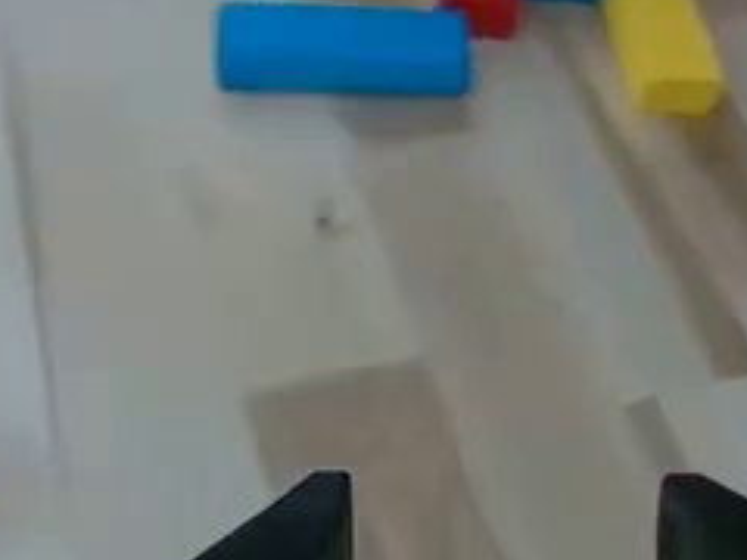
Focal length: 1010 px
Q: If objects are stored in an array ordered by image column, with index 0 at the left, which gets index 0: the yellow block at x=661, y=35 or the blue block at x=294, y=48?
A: The blue block.
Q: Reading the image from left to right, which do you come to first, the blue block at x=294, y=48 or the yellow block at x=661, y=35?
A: The blue block.
